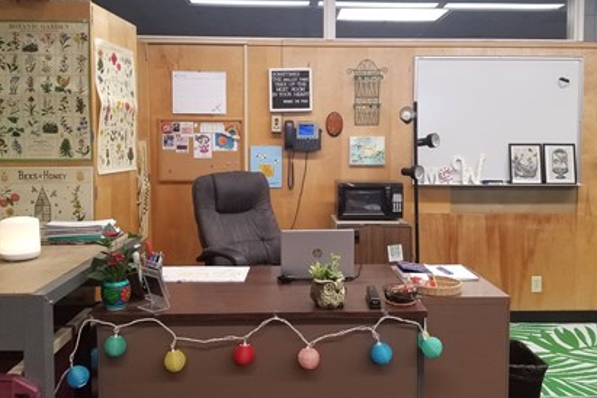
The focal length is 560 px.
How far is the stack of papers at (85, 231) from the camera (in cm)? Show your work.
Opposite edges: (41, 232), (119, 230)
True size ≈ 32.8 cm
Size in pixels = √((119 - 41)² + (232 - 230)²) = 78 px
Depth = focal length × true size / size in pixels = 560 × 32.8 / 78 = 235.5 cm
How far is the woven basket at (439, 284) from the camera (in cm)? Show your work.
Opposite edges: (417, 286), (462, 286)
True size ≈ 16.9 cm
Size in pixels = 462 - 417 = 45 px
Depth = focal length × true size / size in pixels = 560 × 16.9 / 45 = 210.3 cm
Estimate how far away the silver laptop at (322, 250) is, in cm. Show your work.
Opposite edges: (280, 255), (354, 253)
True size ≈ 30.0 cm
Size in pixels = √((354 - 280)² + (255 - 253)²) = 74 px
Depth = focal length × true size / size in pixels = 560 × 30.0 / 74 = 227.0 cm
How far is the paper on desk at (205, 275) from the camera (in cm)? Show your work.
Opposite edges: (162, 274), (248, 274)
True size ≈ 36.4 cm
Size in pixels = 248 - 162 = 86 px
Depth = focal length × true size / size in pixels = 560 × 36.4 / 86 = 237.0 cm
